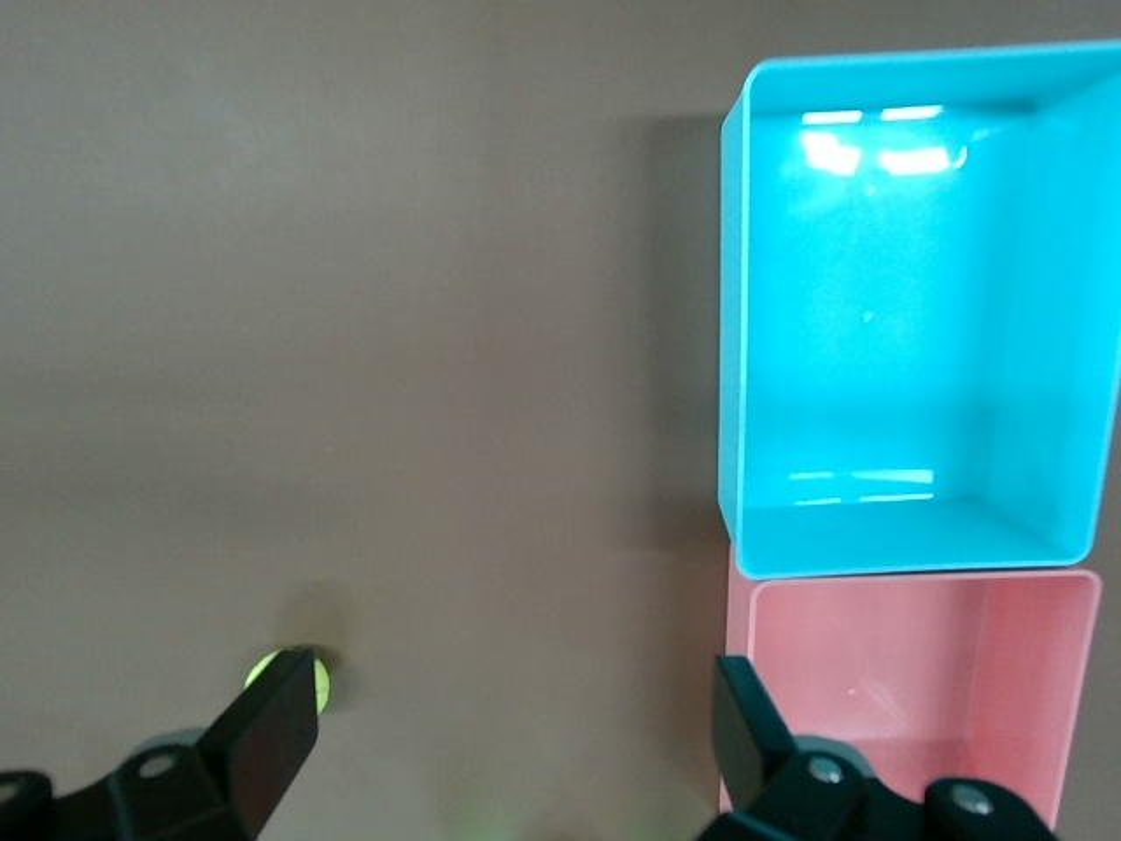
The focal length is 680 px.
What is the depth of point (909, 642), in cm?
57.9
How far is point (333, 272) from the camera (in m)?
0.502
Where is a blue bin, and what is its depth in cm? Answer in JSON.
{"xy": [920, 214], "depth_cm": 49.3}
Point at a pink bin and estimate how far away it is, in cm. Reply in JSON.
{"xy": [943, 673], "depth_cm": 58.8}
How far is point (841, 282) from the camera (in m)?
0.505
